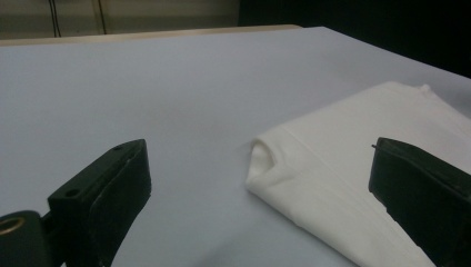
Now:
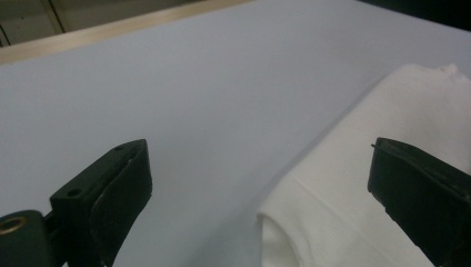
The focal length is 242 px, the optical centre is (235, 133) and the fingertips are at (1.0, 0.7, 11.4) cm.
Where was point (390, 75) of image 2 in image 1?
[373, 85]
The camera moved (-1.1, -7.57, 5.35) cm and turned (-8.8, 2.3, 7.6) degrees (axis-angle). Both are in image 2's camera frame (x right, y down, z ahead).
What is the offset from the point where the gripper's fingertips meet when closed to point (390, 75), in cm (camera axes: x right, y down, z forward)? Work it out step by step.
In image 1: (373, 85)
Lens distortion: small
With the camera's turn undone = (373, 85) rotated by (8.8, -2.3, -7.6) degrees = (357, 28)
Disparity in y = 28 - 75 = -47 px
Pixels from centre = 28 - 133 = -105 px
Depth = (focal length * move down - pixels from centre * move ahead) / disparity = (242 * (-7.57) - (-105) * 5.35) / (-47) = (-1831.94 - (-561.75)) / (-47) = -1270.19 / (-47) = 27.0 cm
Right of the camera ~ 17.4 cm
Down from the camera ~ -6.6 cm
Offset = (right, down, depth) - fingertips = (17.4, -6.6, 27.0) - (1.0, 0.7, 11.4) = (16.4, -7.3, 15.6) cm
Between the fingers? no
